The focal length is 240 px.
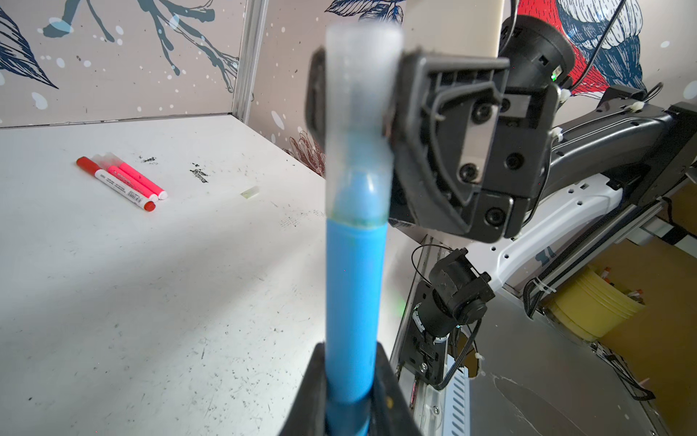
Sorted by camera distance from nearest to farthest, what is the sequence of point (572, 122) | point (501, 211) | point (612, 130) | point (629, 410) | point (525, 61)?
point (501, 211)
point (525, 61)
point (612, 130)
point (572, 122)
point (629, 410)

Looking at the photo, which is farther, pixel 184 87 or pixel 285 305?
pixel 184 87

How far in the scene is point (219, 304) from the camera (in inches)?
13.09

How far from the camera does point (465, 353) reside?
0.396m

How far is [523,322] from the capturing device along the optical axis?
0.582 meters

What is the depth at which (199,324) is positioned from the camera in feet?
0.999

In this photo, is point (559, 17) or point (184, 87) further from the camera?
point (184, 87)

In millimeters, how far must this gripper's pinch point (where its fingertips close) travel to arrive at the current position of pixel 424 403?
335

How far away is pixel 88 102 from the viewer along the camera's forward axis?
51.0 cm

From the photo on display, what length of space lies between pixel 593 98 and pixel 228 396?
2.481ft

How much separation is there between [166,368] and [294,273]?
201mm

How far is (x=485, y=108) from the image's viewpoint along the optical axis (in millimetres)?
93

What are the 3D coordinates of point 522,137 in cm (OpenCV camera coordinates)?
(7.3, -2.9, 10.3)

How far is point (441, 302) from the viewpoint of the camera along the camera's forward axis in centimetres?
40.7

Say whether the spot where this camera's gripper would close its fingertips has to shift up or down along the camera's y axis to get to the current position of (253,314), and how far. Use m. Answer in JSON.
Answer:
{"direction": "down", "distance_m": 0.082}

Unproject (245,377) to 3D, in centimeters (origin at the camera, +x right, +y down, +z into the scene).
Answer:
(-11.8, 17.9, 28.4)

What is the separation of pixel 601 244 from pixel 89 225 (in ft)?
3.058

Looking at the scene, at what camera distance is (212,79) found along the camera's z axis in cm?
71.5

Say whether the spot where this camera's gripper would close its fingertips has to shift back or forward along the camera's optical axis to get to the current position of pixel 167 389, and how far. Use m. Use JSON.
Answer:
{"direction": "forward", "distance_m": 0.155}

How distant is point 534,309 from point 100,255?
0.866 metres

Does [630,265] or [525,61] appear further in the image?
[630,265]

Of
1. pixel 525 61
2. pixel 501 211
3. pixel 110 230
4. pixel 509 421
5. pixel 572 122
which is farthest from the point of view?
pixel 509 421

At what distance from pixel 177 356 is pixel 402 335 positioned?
1.059 feet

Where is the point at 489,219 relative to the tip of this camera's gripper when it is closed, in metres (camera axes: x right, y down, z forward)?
(0.062, -0.048, 0.012)

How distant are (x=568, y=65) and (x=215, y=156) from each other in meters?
0.625

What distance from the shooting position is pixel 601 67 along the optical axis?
18.00 inches

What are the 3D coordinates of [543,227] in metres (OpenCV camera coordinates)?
(0.268, 0.020, 0.334)
